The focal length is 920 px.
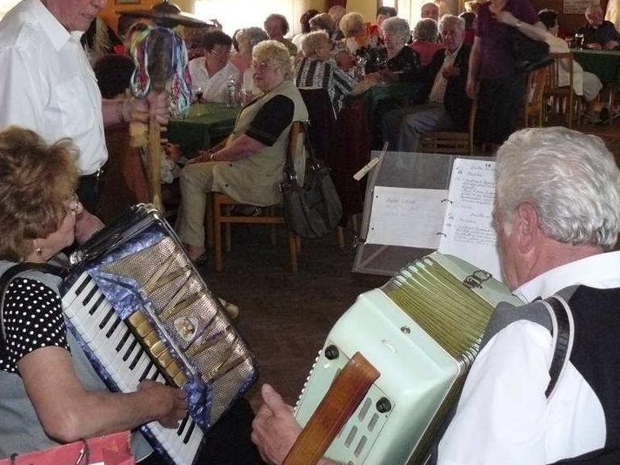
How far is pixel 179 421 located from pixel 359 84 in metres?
4.99

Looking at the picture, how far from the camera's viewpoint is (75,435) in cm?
159

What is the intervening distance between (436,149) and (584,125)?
3.92m

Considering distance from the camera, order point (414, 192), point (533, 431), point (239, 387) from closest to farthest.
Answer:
1. point (533, 431)
2. point (239, 387)
3. point (414, 192)

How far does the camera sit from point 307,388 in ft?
4.86

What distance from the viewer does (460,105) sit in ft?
21.3

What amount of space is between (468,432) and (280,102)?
135 inches

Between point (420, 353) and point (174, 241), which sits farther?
point (174, 241)

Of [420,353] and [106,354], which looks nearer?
[420,353]

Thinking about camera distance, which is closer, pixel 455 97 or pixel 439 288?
pixel 439 288

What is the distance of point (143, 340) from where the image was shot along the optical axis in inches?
70.1

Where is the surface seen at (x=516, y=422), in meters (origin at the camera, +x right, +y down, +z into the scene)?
(0.28, 0.25, 1.24)

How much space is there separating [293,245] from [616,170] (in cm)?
338

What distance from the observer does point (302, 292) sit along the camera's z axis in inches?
179

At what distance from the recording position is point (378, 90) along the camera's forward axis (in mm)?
6589

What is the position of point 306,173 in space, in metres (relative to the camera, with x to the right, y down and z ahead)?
(-0.02, -0.29, 4.57)

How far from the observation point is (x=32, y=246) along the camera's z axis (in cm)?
177

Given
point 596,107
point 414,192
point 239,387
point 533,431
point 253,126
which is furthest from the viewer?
point 596,107

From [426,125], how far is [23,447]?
5.07 meters

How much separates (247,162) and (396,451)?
336 centimetres

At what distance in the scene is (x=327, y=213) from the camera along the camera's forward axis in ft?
15.1

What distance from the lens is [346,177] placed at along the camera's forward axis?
4.92 m

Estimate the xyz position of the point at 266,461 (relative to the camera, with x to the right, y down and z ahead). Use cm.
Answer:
(-7, 38, 152)
